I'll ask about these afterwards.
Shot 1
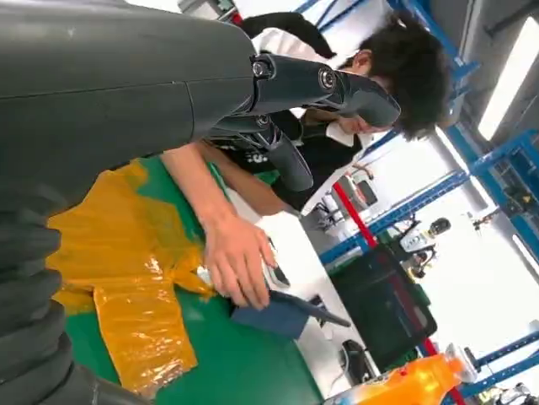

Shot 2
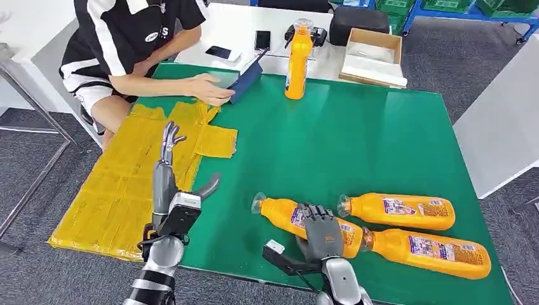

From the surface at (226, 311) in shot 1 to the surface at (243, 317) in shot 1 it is twenty-nine millimetres.
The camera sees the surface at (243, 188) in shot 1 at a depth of eight hundred fourteen millimetres.
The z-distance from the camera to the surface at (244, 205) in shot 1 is eight hundred twenty-four millimetres.
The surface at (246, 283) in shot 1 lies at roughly five hundred six millimetres from the camera.
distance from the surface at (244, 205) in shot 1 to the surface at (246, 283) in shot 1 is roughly three hundred thirty-five millimetres
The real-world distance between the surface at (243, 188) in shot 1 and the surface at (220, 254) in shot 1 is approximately three hundred twenty-one millimetres.
